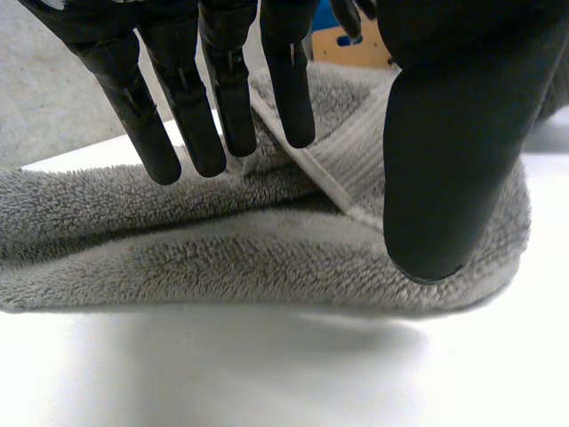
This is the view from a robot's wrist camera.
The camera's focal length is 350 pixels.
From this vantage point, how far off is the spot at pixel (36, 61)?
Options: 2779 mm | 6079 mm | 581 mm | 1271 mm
581 mm
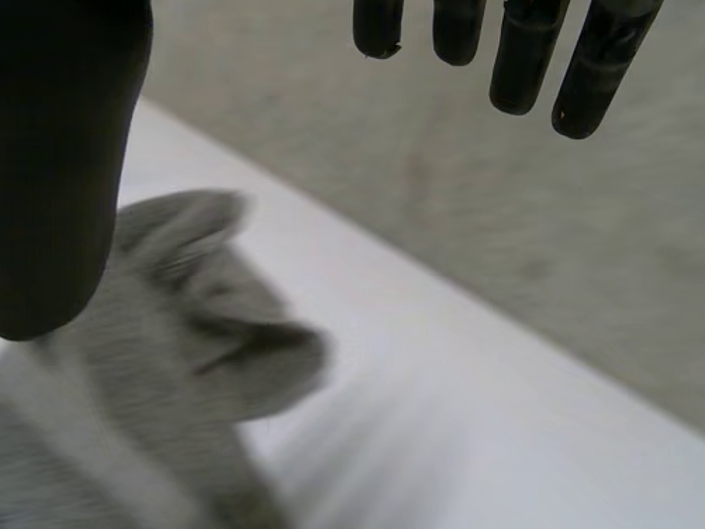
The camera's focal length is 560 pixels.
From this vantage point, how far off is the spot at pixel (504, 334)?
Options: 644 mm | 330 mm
644 mm
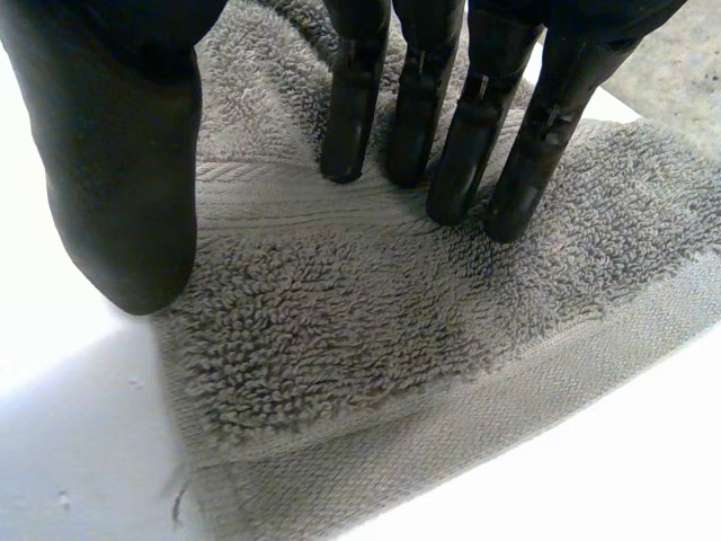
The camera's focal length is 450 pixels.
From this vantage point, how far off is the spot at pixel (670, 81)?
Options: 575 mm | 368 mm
575 mm
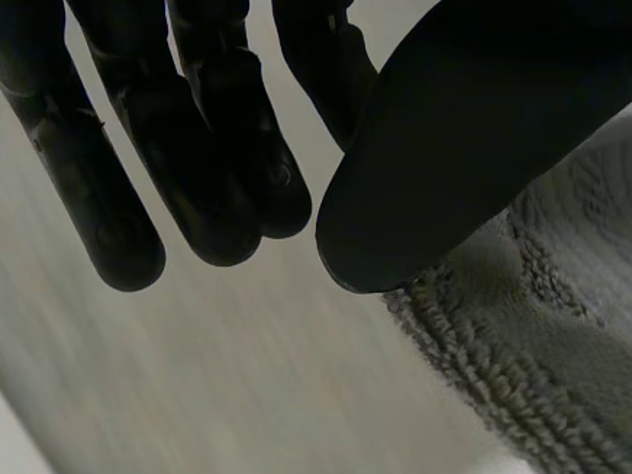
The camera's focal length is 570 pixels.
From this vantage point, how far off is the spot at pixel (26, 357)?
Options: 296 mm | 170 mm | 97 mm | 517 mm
517 mm
